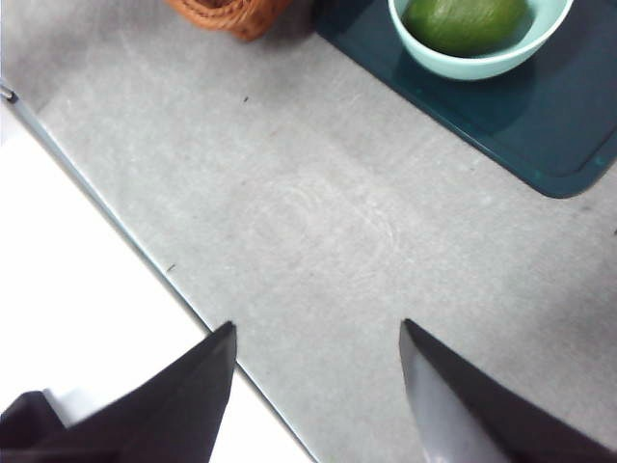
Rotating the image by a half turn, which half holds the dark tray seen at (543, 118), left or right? Left
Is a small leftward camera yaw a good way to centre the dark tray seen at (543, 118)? No
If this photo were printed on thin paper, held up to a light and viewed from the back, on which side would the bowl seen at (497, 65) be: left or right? Left
